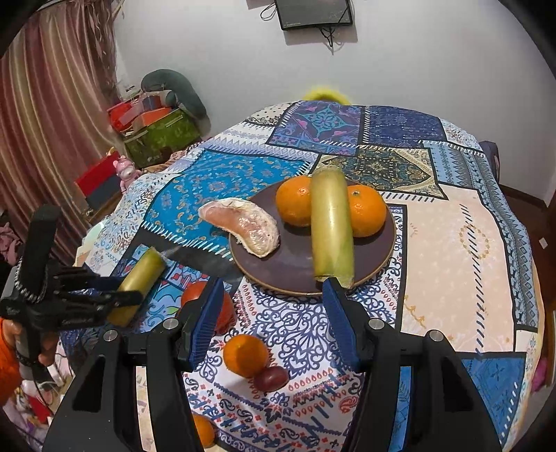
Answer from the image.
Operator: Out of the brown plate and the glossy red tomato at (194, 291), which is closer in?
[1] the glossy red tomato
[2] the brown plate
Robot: [1]
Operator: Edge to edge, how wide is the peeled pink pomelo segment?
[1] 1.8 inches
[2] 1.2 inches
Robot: [1]
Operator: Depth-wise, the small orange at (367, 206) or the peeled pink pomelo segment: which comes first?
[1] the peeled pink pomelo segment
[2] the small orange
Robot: [2]
